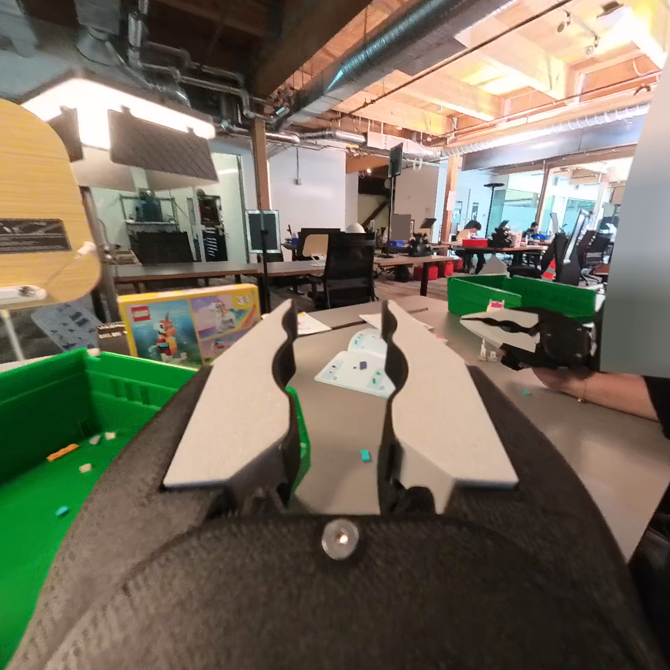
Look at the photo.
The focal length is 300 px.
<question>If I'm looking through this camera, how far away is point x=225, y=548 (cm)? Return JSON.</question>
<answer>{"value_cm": 5.0}</answer>
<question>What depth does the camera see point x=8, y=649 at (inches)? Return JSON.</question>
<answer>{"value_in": 7.2}</answer>
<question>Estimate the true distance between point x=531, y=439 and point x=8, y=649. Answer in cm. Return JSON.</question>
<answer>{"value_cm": 30.7}</answer>
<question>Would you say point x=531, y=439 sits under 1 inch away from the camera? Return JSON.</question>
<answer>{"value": false}</answer>
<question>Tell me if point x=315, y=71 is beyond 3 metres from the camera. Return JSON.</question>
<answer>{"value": true}</answer>
